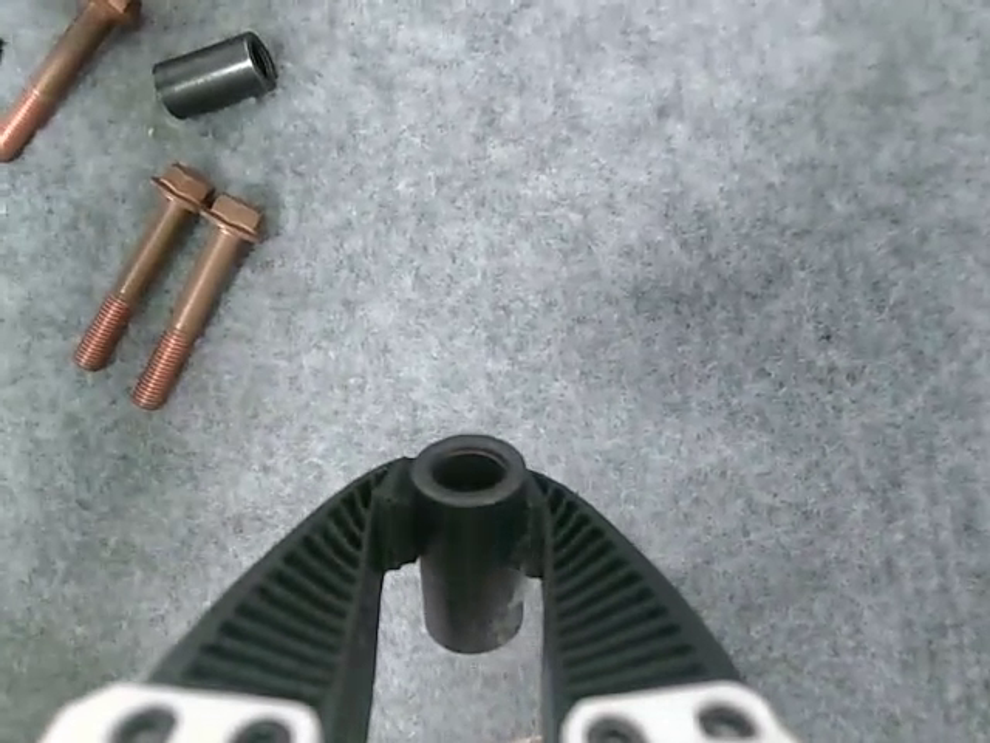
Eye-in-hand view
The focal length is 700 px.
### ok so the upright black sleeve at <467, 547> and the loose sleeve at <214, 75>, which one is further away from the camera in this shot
loose sleeve

